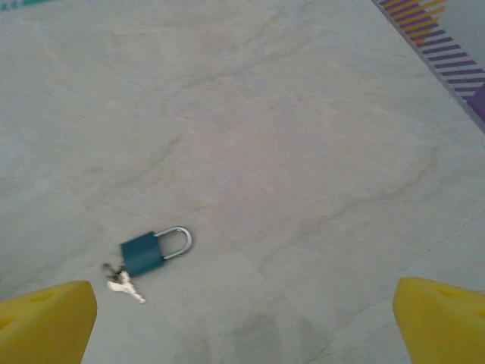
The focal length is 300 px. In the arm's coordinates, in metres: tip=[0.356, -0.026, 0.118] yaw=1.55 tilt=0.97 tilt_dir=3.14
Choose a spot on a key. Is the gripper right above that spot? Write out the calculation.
Key: pixel (121, 283)
Going straight down, the gripper lands at: (247, 322)
Error right in the picture ≈ -0.085 m
Error up in the picture ≈ 0.024 m
Picture right, in the arm's axes = (cos(yaw), sin(yaw)) = (cos(1.55), sin(1.55)) = (0.021, 1.000)
Picture up, in the arm's axes = (-sin(yaw), cos(yaw)) = (-1.000, 0.021)
Move = error right × picture right + error up × picture up = -0.085 × (0.021, 1.000) + 0.024 × (-1.000, 0.021) = (-0.026, -0.084) m
Target = tip + move = (0.356, -0.026) + (-0.026, -0.084) = (0.330, -0.110) m
Distance to move = √((-0.026)² + (-0.084)²) = 0.088 m
Lined up (within 0.02 m)? 0.088 ≥ 0.02, so no
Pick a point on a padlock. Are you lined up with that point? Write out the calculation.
Padlock: pixel (144, 252)
Going straight down, the gripper lands at: (247, 322)
Error right in the picture ≈ -0.069 m
Error up in the picture ≈ 0.044 m
Picture right, in the arm's axes = (cos(yaw), sin(yaw)) = (cos(1.55), sin(1.55)) = (0.021, 1.000)
Picture up, in the arm's axes = (-sin(yaw), cos(yaw)) = (-1.000, 0.021)
Move = error right × picture right + error up × picture up = -0.069 × (0.021, 1.000) + 0.044 × (-1.000, 0.021) = (-0.045, -0.068) m
Target = tip + move = (0.356, -0.026) + (-0.045, -0.068) = (0.311, -0.094) m
Distance to move = √((-0.045)² + (-0.068)²) = 0.082 m
Lined up (within 0.02 m)? 0.082 ≥ 0.02, so no
